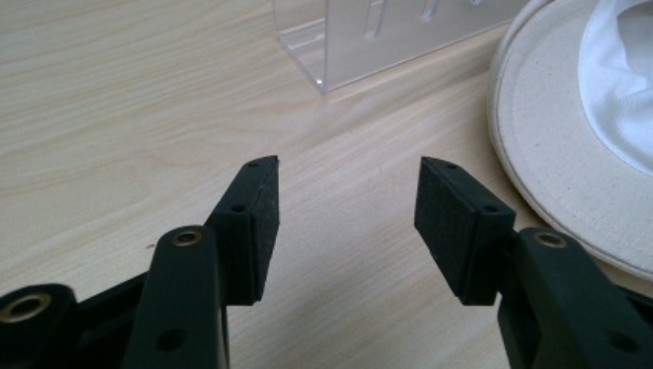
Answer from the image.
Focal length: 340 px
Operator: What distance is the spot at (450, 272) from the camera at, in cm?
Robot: about 8.3 centimeters
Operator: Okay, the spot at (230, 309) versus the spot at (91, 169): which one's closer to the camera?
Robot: the spot at (230, 309)
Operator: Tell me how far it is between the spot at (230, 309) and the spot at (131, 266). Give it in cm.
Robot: about 4.7 centimeters
